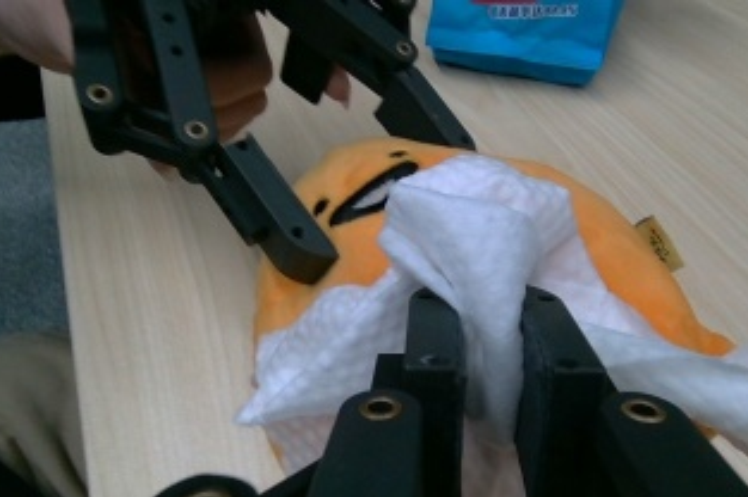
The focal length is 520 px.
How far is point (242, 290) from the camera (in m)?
0.236
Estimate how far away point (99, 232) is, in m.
0.255
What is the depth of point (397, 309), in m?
0.095
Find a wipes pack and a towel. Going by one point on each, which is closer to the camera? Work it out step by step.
Wipes pack: pixel (529, 39), depth ≈ 31.6 cm
Towel: pixel (481, 237), depth ≈ 8.6 cm
Compare the depths: 8.6 < 31.6
Closer to the camera: towel
